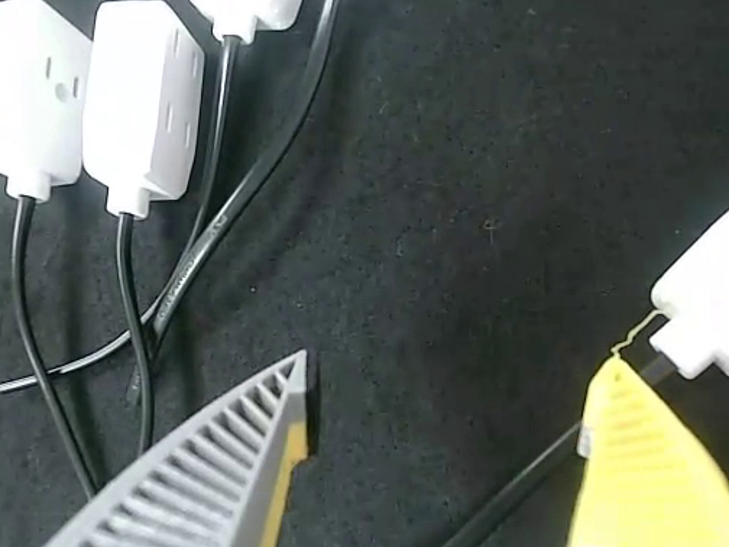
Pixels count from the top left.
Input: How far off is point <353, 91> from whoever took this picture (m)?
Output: 0.197 metres
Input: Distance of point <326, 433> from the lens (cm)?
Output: 17.7 centimetres
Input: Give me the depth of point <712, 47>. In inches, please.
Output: 6.8 inches
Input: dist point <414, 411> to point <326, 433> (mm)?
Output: 25 millimetres
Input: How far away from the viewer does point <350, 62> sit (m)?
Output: 0.199 metres
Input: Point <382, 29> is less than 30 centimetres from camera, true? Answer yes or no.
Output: yes
